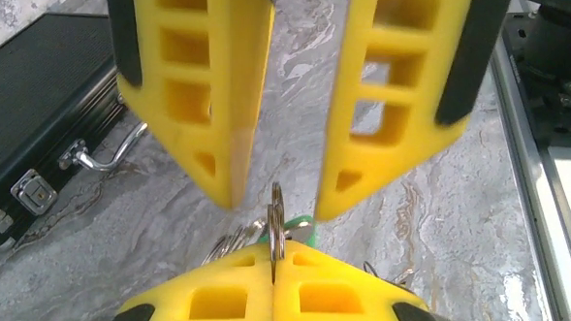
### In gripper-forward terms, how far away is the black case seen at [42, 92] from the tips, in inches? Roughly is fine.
About 12 inches

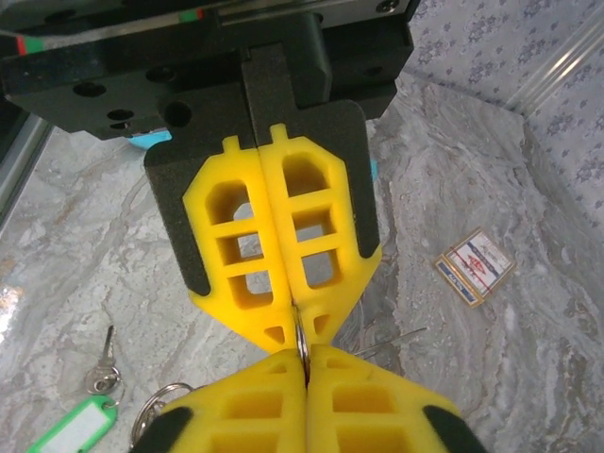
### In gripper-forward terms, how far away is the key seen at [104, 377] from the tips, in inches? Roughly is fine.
About 4 inches

